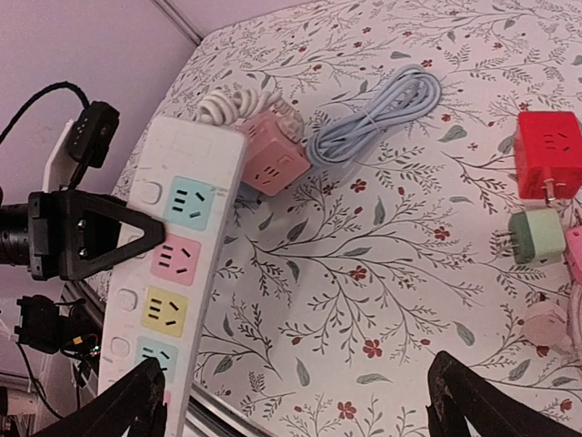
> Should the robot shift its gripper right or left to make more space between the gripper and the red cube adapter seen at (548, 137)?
left
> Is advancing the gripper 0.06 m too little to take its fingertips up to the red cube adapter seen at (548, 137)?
Yes.
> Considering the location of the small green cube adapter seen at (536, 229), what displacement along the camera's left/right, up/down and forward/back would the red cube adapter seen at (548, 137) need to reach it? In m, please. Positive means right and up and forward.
[-0.012, -0.077, +0.010]
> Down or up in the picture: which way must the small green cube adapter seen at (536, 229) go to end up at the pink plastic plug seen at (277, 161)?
up
